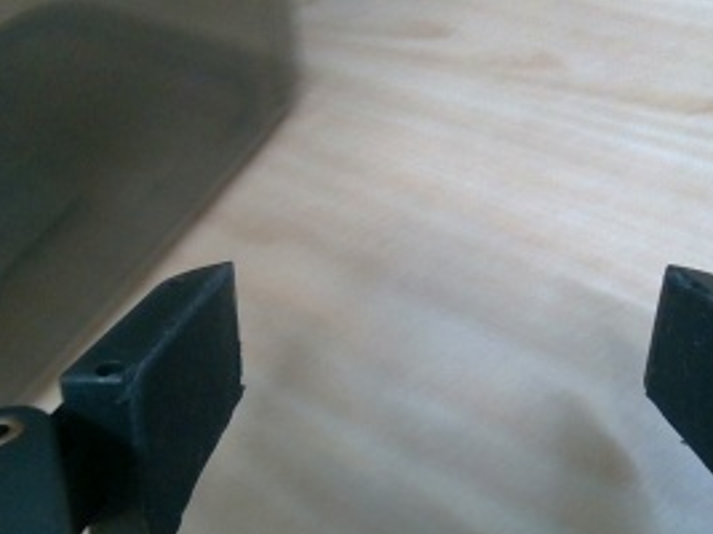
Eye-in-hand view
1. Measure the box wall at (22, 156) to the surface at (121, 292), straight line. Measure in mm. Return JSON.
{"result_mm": 64}
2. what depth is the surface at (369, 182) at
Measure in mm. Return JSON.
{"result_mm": 153}
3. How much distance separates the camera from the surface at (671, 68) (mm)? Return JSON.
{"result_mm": 167}
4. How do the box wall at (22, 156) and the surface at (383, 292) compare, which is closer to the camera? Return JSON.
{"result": "surface at (383, 292)"}
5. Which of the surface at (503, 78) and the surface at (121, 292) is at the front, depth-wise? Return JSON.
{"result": "surface at (121, 292)"}
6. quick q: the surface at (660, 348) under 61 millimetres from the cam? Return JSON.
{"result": false}
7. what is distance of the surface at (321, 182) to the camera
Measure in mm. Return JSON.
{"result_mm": 154}
